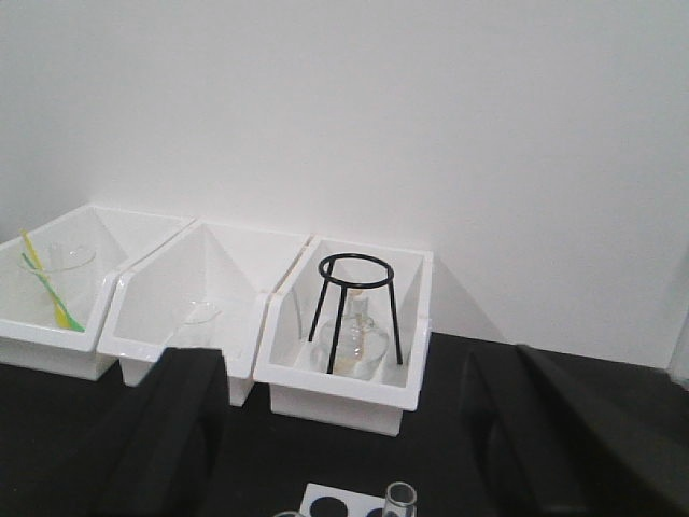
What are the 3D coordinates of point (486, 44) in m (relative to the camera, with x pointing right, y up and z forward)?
(0.154, 0.212, 0.578)

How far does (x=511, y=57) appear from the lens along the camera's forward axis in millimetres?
578

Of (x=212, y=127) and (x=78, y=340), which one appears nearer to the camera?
(x=78, y=340)

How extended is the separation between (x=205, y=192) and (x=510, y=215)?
387 millimetres

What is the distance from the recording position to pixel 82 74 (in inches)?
26.40

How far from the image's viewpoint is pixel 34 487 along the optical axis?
2.70 inches

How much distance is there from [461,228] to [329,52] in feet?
0.854

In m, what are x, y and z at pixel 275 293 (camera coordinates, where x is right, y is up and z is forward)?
(-0.069, -0.053, 0.539)

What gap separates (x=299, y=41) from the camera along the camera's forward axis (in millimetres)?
611

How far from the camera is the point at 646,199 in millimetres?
607

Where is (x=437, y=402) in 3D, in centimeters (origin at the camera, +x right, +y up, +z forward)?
(10.2, -17.3, 57.5)

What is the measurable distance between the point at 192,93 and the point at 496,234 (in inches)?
16.10

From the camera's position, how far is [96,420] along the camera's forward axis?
20.07 inches

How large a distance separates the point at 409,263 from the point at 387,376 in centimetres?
14.5

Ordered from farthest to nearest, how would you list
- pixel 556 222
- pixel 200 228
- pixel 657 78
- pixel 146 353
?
pixel 200 228 > pixel 556 222 > pixel 657 78 > pixel 146 353

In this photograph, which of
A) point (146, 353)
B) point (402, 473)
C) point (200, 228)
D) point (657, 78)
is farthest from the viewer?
point (200, 228)

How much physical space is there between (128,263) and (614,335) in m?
0.582

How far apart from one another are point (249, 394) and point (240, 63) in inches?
14.88

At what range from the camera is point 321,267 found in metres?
0.564

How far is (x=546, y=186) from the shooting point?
62.0cm

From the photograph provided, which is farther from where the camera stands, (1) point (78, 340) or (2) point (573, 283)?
(2) point (573, 283)

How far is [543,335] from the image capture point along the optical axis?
0.685 m

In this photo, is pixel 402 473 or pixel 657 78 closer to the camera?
pixel 402 473
